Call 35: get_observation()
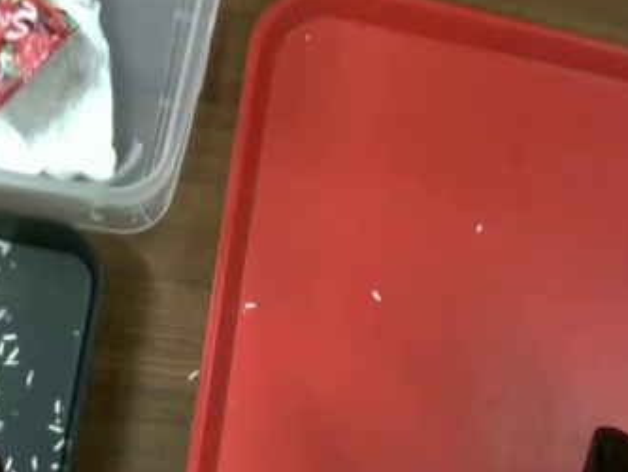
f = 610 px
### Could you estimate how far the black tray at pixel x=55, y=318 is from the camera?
28.1 cm

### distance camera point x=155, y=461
28.5 cm

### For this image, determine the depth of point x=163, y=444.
28.6 cm

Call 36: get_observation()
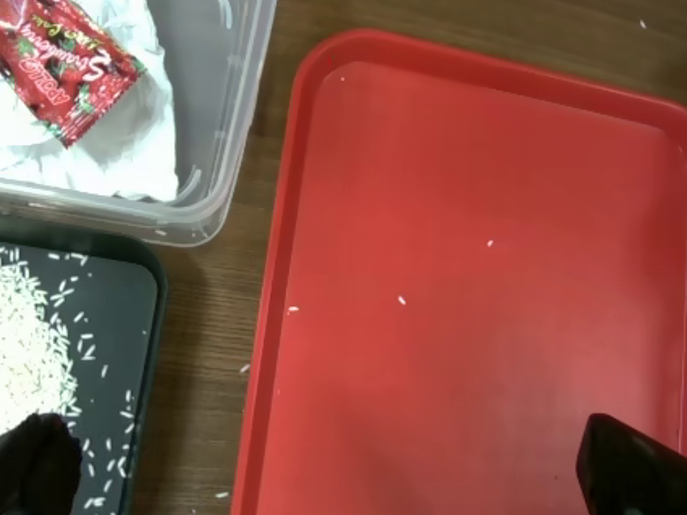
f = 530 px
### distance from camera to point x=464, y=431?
31.6 cm

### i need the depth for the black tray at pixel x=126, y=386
27.8 cm

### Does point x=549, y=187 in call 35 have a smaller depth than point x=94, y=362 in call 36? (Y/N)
N

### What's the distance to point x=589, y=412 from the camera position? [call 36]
33.5 cm

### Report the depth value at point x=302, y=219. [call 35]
31.3 cm

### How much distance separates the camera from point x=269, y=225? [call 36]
30.8 cm

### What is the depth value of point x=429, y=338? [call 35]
32.0 cm

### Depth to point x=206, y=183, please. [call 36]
29.8 cm

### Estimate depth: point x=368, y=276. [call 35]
31.7 cm

